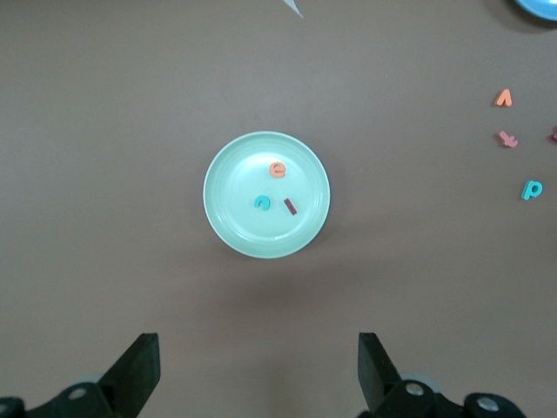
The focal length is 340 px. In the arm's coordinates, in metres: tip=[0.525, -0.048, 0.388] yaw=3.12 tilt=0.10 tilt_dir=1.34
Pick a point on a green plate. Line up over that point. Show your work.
Green plate: pixel (240, 185)
Where the gripper would land: (279, 206)
Gap right in the picture ≈ -0.062 m
Gap up in the picture ≈ 0.037 m
Picture right, in the arm's axes = (cos(yaw), sin(yaw)) = (cos(3.12), sin(3.12)) = (-1.000, 0.022)
Picture up, in the arm's axes = (-sin(yaw), cos(yaw)) = (-0.022, -1.000)
Move = gap right × picture right + gap up × picture up = -0.062 × (-1.000, 0.022) + 0.037 × (-0.022, -1.000) = (0.061, -0.038) m
Target = tip + move = (0.525, -0.048) + (0.061, -0.038) = (0.586, -0.086) m
Distance to move = √(0.061² + (-0.038)²) = 0.072 m
Lined up before moving (within 0.02 m)? 0.072 ≥ 0.02, so no
